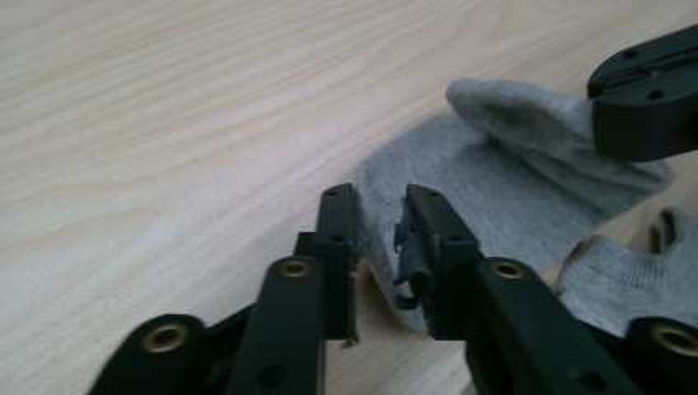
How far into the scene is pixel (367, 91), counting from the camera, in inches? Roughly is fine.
The range from the camera to pixel (367, 91) is 7 inches.
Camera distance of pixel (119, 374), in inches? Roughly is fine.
The z-distance from the camera to pixel (119, 374) is 2 inches.
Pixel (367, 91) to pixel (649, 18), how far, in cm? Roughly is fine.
In the real scene, pixel (367, 91) and pixel (649, 18) are separated by 23 centimeters, point to point.
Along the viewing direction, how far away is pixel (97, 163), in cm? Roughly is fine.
Pixel (97, 163) has a depth from the camera of 13 centimeters.
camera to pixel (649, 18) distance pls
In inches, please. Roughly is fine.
Along the camera's viewing axis, pixel (649, 18) is 10 inches out.
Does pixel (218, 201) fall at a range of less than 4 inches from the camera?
nope
